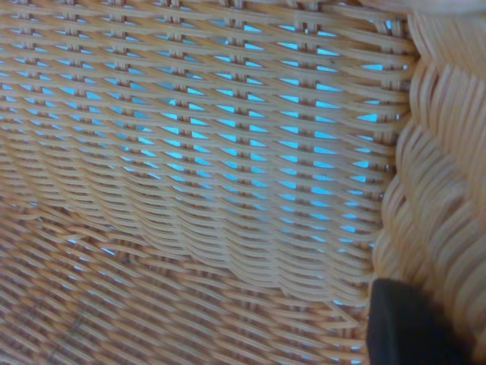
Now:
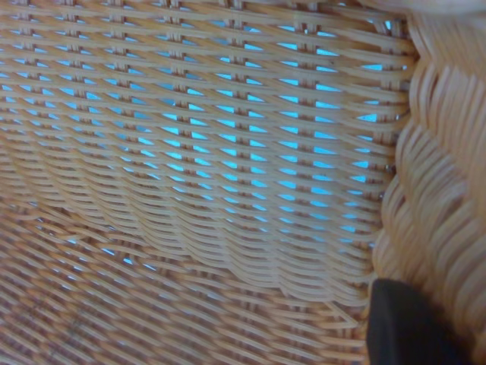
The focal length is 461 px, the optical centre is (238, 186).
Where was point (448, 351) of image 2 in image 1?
on the gripper
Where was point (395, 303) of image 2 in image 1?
on the gripper
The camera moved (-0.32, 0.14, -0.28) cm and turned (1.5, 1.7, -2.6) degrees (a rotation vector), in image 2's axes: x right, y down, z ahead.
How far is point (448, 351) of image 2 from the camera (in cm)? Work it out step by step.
Same point in image 1: it moves with the camera, so can't triangulate
Depth ≈ 8.9 cm
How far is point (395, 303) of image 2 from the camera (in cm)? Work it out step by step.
Same point in image 1: it moves with the camera, so can't triangulate
Depth ≈ 10.7 cm
